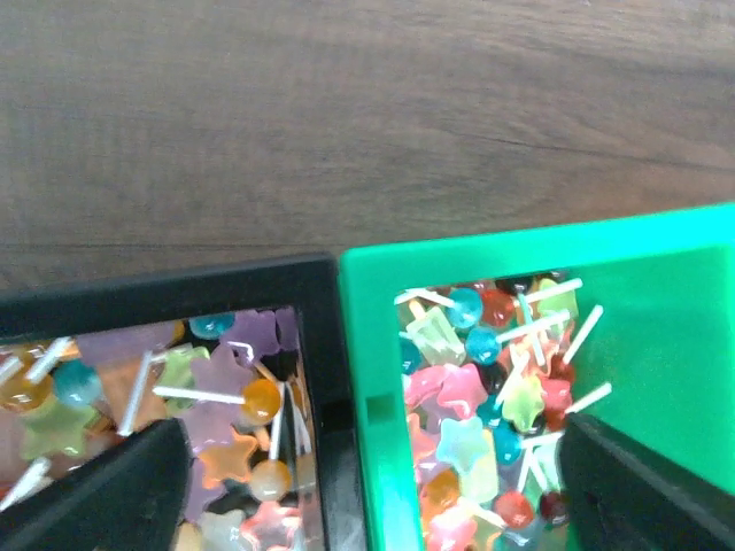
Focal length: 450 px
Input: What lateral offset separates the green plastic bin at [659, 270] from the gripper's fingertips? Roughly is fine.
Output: right by 4 in
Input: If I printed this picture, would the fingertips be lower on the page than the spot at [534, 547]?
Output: no
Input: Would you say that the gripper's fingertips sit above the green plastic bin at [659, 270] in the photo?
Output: no
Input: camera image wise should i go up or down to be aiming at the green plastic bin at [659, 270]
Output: up
